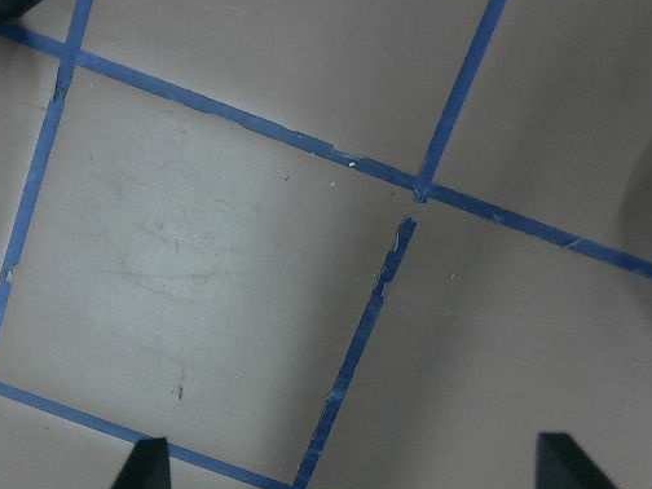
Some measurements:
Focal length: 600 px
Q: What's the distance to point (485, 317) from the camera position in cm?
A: 39.1 centimeters.
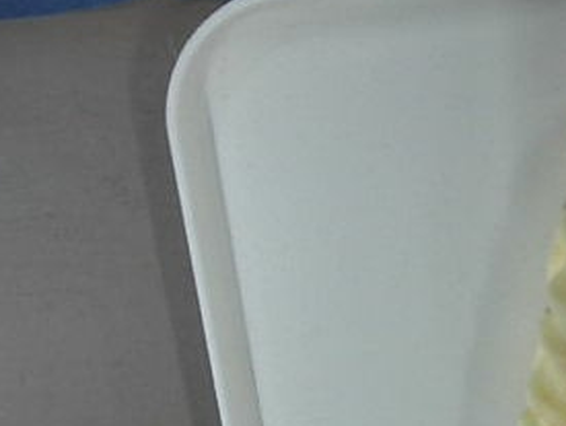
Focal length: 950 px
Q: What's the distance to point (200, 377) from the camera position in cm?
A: 29.2 centimeters.
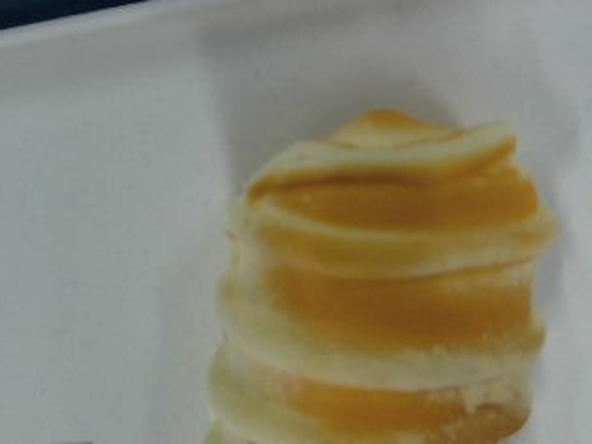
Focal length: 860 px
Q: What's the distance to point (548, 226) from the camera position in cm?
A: 16.0 centimeters.
